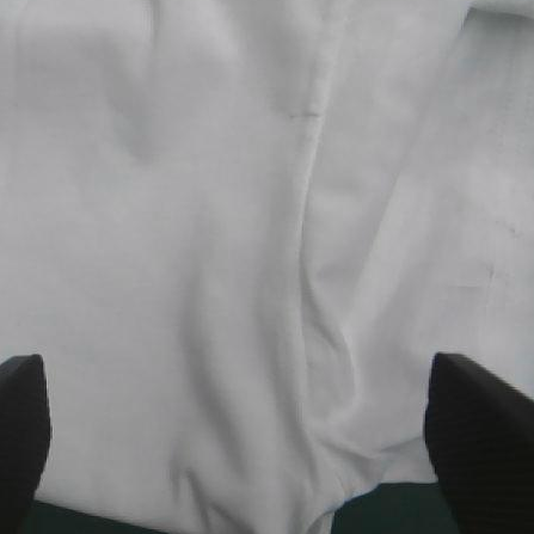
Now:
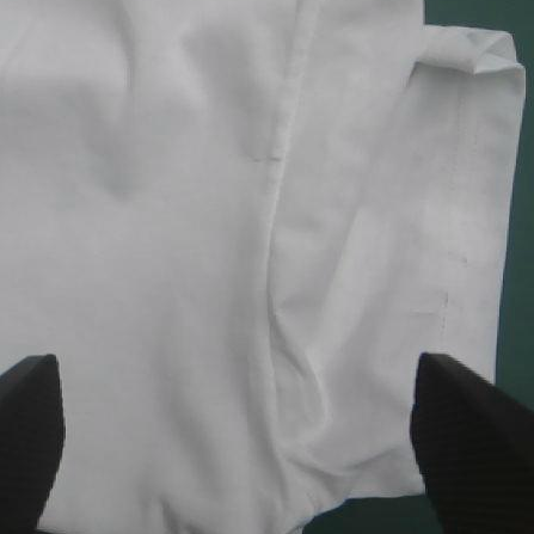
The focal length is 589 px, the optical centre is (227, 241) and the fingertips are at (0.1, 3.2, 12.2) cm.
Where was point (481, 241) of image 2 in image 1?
[531, 210]
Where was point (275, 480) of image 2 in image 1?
[304, 462]
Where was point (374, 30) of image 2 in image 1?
out of view
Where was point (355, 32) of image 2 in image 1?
out of view
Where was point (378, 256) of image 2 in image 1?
[419, 223]
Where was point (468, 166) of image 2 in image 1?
[521, 127]
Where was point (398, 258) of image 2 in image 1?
[440, 227]
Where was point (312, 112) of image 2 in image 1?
[354, 62]
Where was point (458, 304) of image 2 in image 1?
[504, 277]
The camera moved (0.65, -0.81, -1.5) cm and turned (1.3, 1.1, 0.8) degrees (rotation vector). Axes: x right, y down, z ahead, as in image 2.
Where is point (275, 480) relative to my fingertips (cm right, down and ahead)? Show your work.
In image 1: (304, 462)
Lens distortion: small
Without the rotation = (304, 462) rotated by (-1.3, -1.1, -0.8) degrees = (296, 476)
Shift in x = 296 - 275 = 21 px
Pixels from centre = 296 - 227 = 69 px
Depth = (focal length × move right - pixels from centre × move ahead) / shift = (589 × 0.65 - 69 × (-1.5)) / 21 = (382.85 - (-103.5)) / 21 = 486.35 / 21 = 23.2 cm
Right of the camera = (x - centre x) × depth / focal length = (275 - 227) × 23.2 / 589 = 1.9 cm
Down from the camera = (y - centre y) × depth / focal length = (480 - 241) × 23.2 / 589 = 9.4 cm
From the fingertips = (right, down, depth) - fingertips = (1.9, 9.4, 23.2) - (0.1, 3.2, 12.2) = (1.8, 6.2, 11.0) cm
Between the fingers? no
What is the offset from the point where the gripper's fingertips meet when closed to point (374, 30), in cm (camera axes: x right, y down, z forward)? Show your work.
In image 1: out of view, so can't triangulate
Depth by eye ≈ 21.7 cm
Right of the camera = (x - centre x) × depth / focal length = (374 - 227) × 21.7 / 589 = 5.4 cm
Down from the camera = (y - centre y) × depth / focal length = (30 - 241) × 21.7 / 589 = -7.8 cm
From the fingertips = (right, down, depth) - fingertips = (5.4, -7.8, 21.7) - (0.1, 3.2, 12.2) = (5.3, -11.0, 9.5) cm
Between the fingers? no
